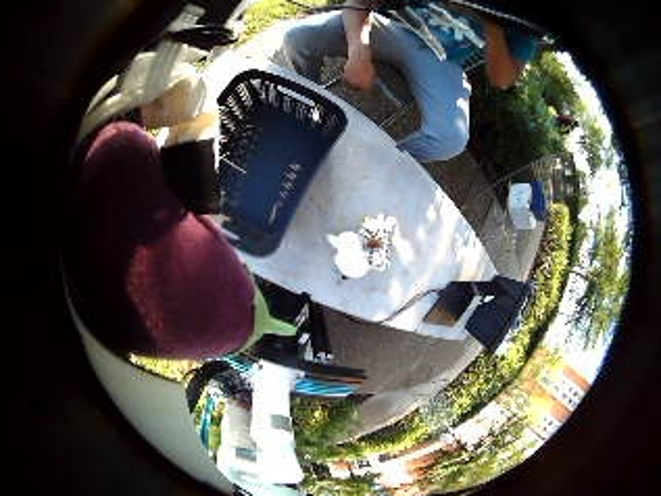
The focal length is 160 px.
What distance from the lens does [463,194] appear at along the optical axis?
1040 mm

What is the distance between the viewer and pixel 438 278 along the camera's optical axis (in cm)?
60.0

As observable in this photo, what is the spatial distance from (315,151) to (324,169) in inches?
2.29

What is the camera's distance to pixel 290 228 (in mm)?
442

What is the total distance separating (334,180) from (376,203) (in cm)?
14.8

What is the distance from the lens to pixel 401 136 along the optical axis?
0.900 meters

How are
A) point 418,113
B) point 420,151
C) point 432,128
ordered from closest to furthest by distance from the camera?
point 432,128
point 420,151
point 418,113

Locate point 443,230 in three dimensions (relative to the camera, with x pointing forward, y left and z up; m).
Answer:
(0.536, -0.452, 0.061)

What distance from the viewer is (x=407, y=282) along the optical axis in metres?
0.572

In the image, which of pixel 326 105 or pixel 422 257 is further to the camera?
pixel 422 257

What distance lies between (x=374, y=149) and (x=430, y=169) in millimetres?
861

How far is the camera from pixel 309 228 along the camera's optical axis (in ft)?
1.477

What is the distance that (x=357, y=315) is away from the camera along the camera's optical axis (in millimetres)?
589

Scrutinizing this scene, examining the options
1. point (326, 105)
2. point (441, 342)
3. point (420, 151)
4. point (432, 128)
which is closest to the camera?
point (326, 105)

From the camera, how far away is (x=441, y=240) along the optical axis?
21.56 inches

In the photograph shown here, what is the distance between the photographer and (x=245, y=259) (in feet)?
1.490

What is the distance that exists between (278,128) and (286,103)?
0.074 meters

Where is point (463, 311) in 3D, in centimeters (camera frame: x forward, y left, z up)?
(72.0, -78.9, -41.5)

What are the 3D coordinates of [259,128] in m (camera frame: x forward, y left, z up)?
(0.338, 0.205, 0.321)

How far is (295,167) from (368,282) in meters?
0.436

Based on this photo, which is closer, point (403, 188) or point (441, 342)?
point (403, 188)

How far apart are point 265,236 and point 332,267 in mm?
223
